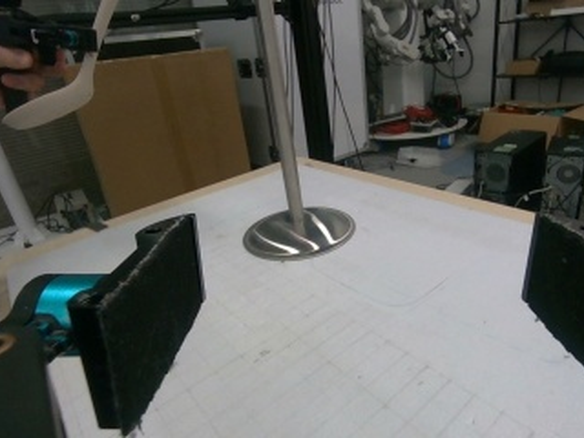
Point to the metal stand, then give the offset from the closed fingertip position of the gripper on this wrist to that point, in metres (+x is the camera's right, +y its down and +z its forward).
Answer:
[298,229], offset (-0.008, 0.007, 0.404)

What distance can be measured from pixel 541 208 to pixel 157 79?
193.5 centimetres

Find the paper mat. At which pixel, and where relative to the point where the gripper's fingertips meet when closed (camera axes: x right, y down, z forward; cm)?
(391,302), offset (7.6, 7.1, 25.4)

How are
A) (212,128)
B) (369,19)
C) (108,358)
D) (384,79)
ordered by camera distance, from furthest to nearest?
(384,79), (369,19), (212,128), (108,358)

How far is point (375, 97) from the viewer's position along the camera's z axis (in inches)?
133.03

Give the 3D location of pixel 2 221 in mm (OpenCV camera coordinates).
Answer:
(-1818, 17, 2628)

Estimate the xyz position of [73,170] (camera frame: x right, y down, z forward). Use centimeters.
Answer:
(-140.0, -31.2, 265.6)

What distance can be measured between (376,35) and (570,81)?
141.6 centimetres

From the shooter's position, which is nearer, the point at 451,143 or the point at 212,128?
the point at 212,128

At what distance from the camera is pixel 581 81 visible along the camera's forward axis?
100.96 inches

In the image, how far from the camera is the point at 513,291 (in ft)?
1.151

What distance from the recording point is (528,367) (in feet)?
0.896

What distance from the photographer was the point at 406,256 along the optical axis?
43.3 centimetres

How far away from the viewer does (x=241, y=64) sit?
282.2 cm

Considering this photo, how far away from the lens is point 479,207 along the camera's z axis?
518mm

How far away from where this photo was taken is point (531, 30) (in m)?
2.785

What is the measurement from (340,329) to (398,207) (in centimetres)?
26.4

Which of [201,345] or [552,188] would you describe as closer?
[201,345]

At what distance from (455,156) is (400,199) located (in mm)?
2391
